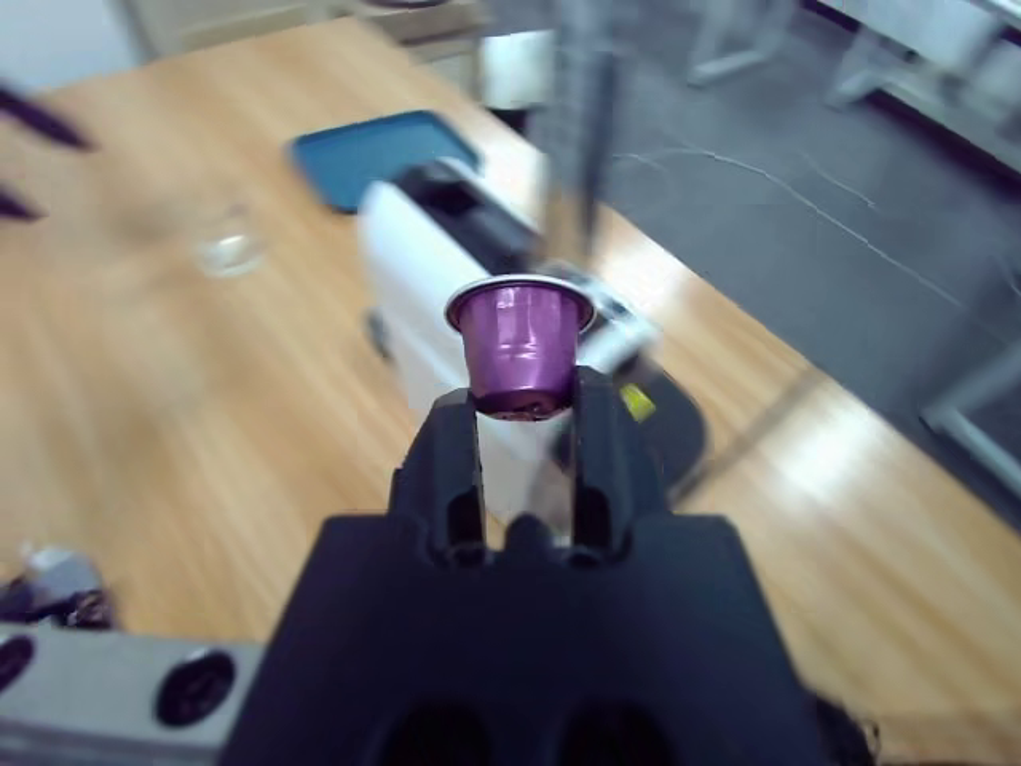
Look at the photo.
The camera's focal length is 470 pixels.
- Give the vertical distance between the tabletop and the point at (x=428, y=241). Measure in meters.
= 0.210
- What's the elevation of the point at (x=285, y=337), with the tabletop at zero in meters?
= 0.000
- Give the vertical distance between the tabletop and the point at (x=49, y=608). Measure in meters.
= 0.032
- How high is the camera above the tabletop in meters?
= 0.415
